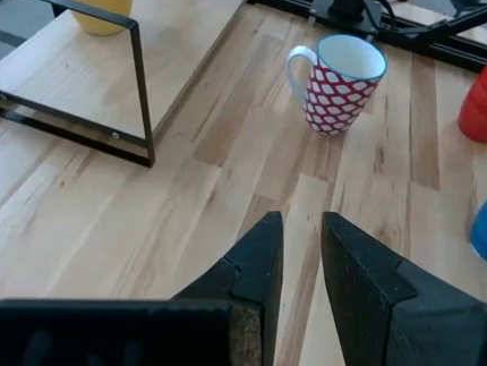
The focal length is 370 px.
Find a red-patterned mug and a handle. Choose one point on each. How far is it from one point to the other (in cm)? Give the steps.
Red-patterned mug: pixel (347, 60), depth ≈ 45.0 cm
Handle: pixel (299, 50), depth ≈ 43.9 cm
Gap in the image plane ≈ 6.0 cm
Depth gap = 45.0 − 43.9 = 1.1 cm
Straight-line distance = √(gap in the image plane² + depth gap²) = √(6.0² + 1.1²) = 6.1 cm
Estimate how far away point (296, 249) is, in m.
0.379
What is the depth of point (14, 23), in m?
1.797
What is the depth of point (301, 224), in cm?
39.8
